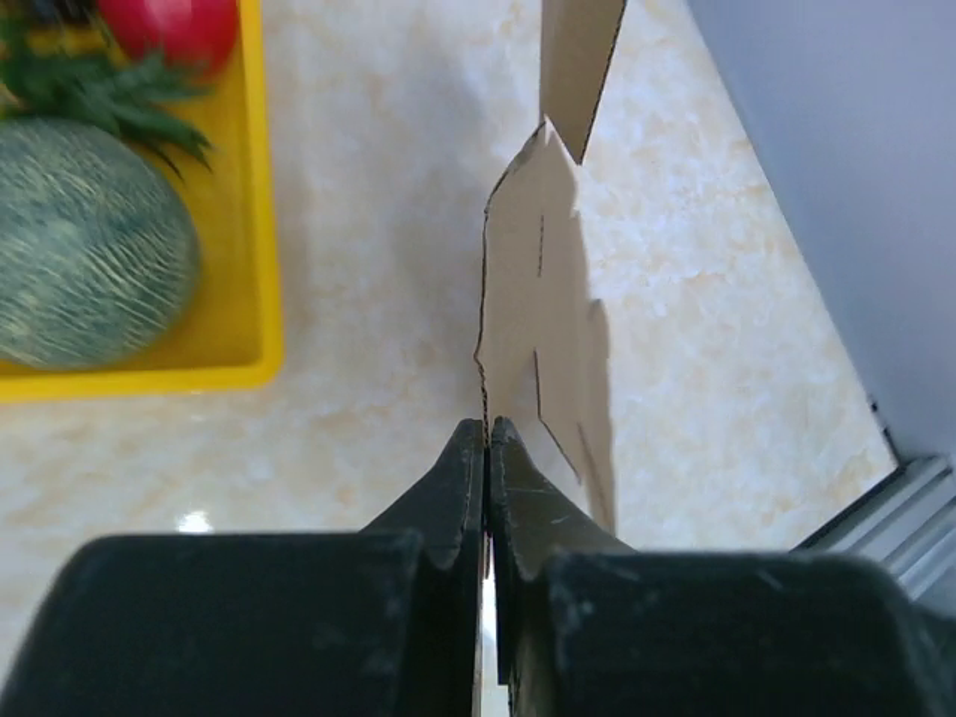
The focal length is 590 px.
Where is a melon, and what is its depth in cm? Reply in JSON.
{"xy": [97, 232], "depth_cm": 24.8}
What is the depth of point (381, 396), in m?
0.402
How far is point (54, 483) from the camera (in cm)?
32.0
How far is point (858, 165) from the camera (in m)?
0.592
